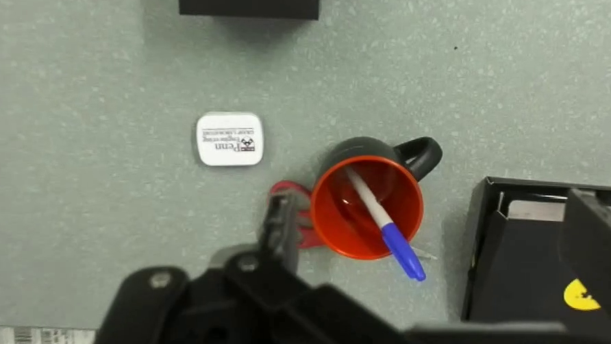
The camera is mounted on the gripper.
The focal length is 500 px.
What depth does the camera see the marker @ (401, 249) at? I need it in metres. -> ~0.384 m
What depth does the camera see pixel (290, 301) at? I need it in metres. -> ~0.096 m
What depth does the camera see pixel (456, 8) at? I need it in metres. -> ~0.418 m
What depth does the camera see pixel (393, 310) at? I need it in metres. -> ~0.526 m
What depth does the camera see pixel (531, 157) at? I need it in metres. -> ~0.458 m
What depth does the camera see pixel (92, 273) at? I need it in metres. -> ~0.536 m
